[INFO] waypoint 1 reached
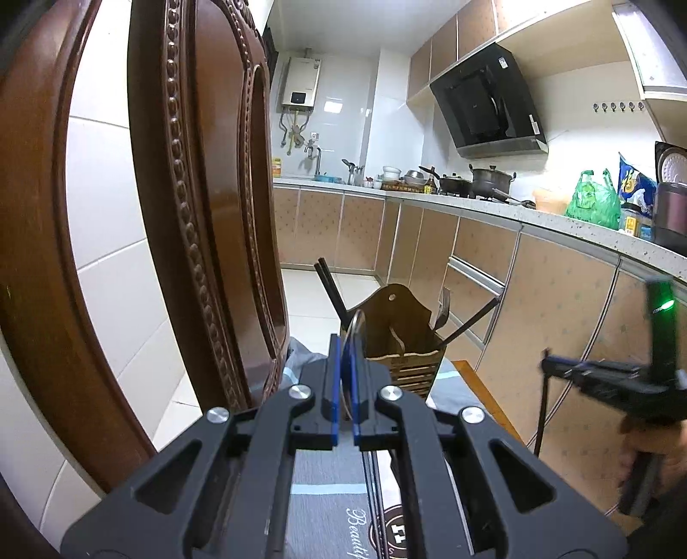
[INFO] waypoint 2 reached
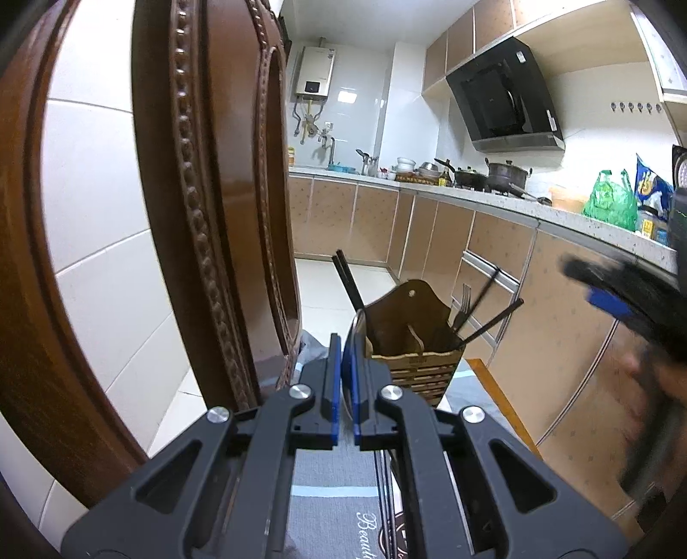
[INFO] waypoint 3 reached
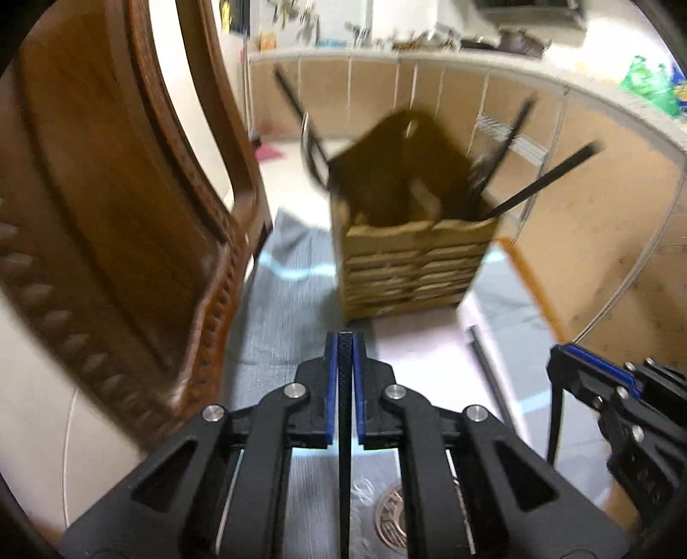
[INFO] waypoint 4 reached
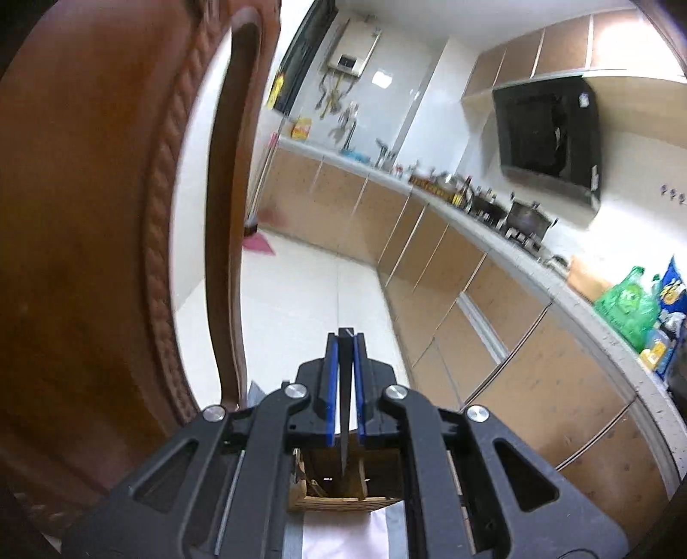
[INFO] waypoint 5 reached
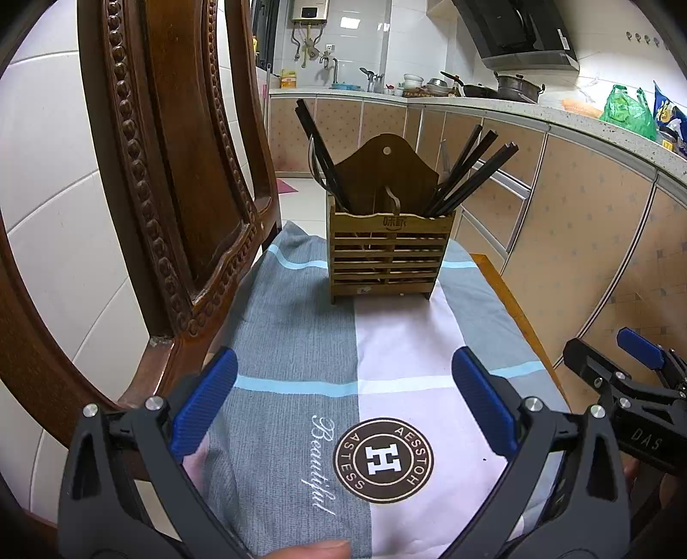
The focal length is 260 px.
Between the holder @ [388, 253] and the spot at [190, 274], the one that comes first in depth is the spot at [190, 274].
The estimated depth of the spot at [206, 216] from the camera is 8 inches.
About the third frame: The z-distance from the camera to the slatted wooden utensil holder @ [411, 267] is 9 inches.
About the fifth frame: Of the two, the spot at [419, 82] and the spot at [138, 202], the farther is the spot at [419, 82].
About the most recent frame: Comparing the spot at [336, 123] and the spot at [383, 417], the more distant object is the spot at [336, 123].
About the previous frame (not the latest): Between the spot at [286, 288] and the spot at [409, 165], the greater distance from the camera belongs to the spot at [409, 165].
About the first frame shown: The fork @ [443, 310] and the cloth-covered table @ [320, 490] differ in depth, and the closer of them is the cloth-covered table.
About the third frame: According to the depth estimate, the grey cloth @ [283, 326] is 11 inches from the camera.
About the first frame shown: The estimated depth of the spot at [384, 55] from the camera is 76 inches.
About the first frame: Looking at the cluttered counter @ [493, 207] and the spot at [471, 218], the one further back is the spot at [471, 218].
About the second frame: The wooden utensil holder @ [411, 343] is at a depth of 13 inches.
